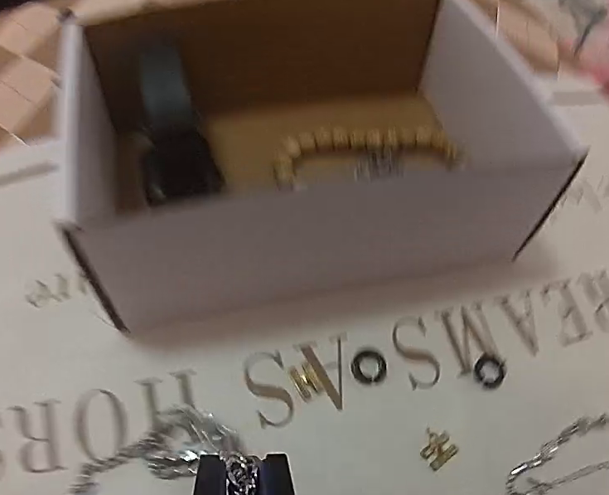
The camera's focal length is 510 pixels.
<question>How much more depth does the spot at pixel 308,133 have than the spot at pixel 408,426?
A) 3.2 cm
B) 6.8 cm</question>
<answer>B) 6.8 cm</answer>
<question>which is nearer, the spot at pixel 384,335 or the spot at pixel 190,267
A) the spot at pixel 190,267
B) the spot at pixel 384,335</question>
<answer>A) the spot at pixel 190,267</answer>
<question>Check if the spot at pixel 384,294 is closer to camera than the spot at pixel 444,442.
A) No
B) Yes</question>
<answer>A) No</answer>
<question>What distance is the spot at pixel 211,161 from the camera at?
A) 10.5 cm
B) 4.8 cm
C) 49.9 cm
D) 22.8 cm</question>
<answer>D) 22.8 cm</answer>
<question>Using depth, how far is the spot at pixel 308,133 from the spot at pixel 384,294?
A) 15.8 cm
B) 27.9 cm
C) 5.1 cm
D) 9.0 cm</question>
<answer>D) 9.0 cm</answer>
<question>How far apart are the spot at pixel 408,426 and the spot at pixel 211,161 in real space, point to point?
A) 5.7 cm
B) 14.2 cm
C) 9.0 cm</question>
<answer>B) 14.2 cm</answer>
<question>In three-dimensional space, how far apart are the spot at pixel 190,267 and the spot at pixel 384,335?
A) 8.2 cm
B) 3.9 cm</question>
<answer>A) 8.2 cm</answer>
